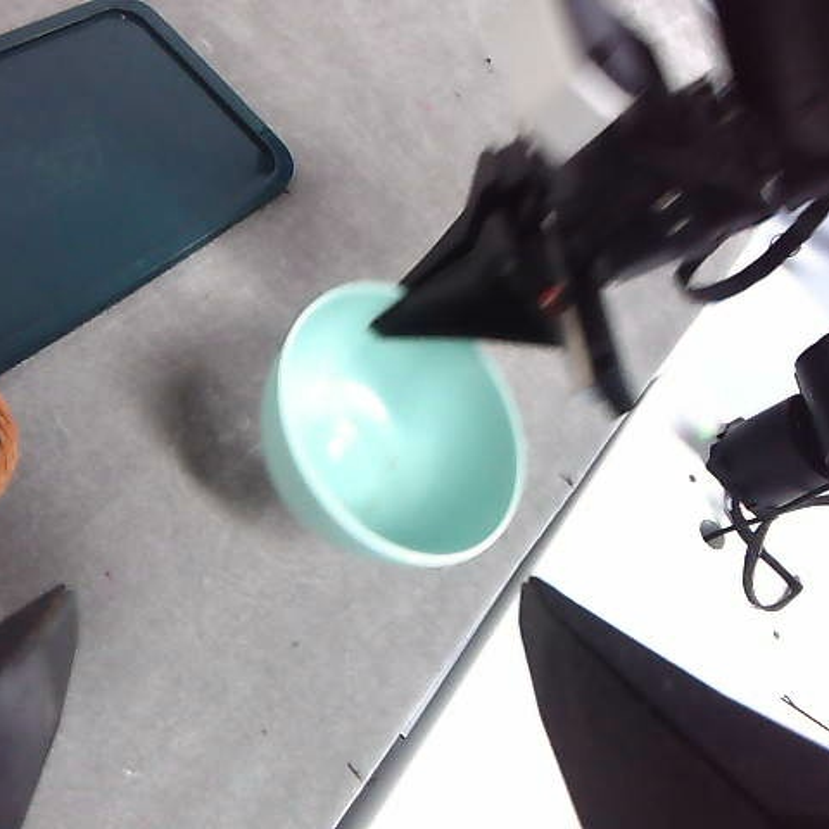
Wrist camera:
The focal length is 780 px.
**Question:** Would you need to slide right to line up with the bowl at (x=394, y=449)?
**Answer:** yes

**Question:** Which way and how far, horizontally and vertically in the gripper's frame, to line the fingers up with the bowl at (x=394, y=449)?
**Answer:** right 45 mm and down 81 mm

